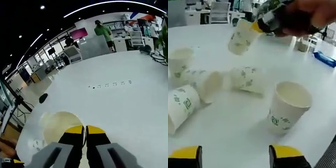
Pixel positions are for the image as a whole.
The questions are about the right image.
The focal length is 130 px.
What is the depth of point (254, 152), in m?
0.204
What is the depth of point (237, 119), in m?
0.262
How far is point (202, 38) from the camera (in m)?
0.673
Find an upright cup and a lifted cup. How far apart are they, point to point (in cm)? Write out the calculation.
Upright cup: pixel (286, 106), depth: about 18.0 cm
Lifted cup: pixel (242, 38), depth: about 31.2 cm
Gap across the image: about 15.9 cm
Depth gap = 31.2 - 18.0 = 13.2 cm
Total distance = sqrt(gap across the image^2 + depth gap^2) = sqrt(15.9^2 + 13.2^2) = 20.7 cm
